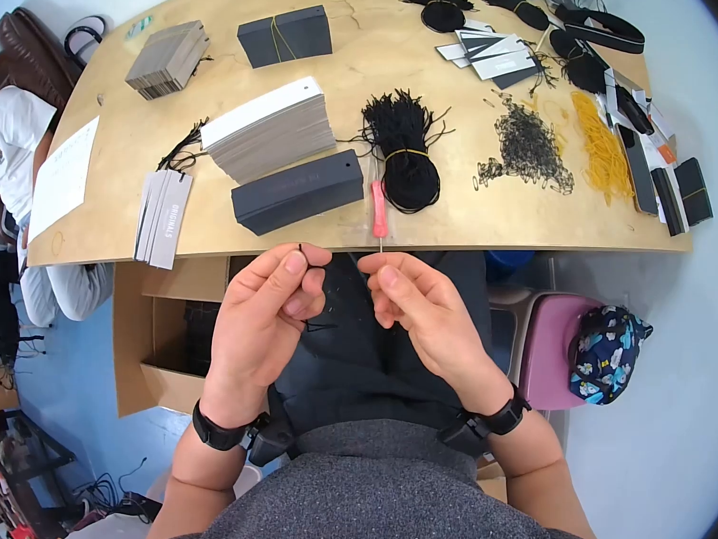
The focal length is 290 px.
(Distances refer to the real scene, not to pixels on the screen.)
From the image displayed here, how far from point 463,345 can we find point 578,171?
32.2 centimetres

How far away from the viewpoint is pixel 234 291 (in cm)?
21.0

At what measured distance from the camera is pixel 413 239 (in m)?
0.31

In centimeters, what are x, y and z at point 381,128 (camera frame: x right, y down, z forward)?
(2.8, -16.5, 31.5)

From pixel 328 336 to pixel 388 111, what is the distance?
0.33 meters

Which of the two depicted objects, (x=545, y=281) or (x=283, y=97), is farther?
(x=545, y=281)

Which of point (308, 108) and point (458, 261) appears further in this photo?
point (458, 261)

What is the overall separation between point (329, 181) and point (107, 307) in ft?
3.02

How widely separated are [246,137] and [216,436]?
0.937 feet

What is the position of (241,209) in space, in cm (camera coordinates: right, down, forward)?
(-10.9, -5.7, 25.5)

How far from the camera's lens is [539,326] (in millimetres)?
550

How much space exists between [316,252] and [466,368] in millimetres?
160

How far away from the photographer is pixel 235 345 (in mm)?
191

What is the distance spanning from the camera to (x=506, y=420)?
23.9 centimetres

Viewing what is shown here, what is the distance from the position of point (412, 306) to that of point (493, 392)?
4.77 inches

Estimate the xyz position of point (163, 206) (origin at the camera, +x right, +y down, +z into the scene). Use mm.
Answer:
(-248, -81, 305)

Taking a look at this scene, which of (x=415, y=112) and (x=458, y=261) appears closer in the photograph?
(x=415, y=112)

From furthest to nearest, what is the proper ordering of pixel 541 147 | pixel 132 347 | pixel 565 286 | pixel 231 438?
pixel 565 286
pixel 132 347
pixel 541 147
pixel 231 438

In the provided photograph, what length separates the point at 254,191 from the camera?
0.26 meters

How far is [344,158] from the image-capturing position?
0.26 meters

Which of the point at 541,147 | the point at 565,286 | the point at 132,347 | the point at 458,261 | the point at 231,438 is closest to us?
the point at 231,438

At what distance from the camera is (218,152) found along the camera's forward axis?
247 mm

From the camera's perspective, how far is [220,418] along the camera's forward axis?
210 millimetres
